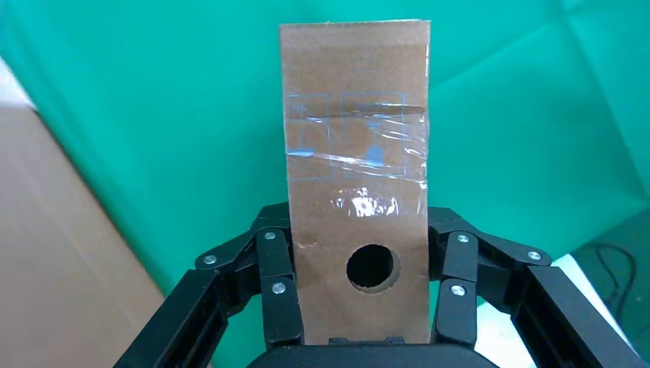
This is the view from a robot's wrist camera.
> Give me the range from the camera to the spot at pixel (323, 273). Report lengths in centimetres.
12.9 cm
> Taking depth into account, what's the distance between the spot at pixel (326, 161) and the spot at pixel (358, 186) (centimetres)?
1.5 cm
> Give the depth of the spot at pixel (326, 161) relative to the camera. Report lengths in centimetres.
12.3 cm
> Less than 20 cm between the lens and the spot at pixel (298, 191)?
yep
> Need depth of the spot at pixel (374, 238) from the camera. Report lengths in centimetres.
12.8 cm
> Find the distance between the spot at pixel (465, 244) and the camera. Report lengths in centimetres.
11.8 cm
> Estimate the distance from the camera to the spot at pixel (335, 323). Report lengths in centimetres.
13.1 cm
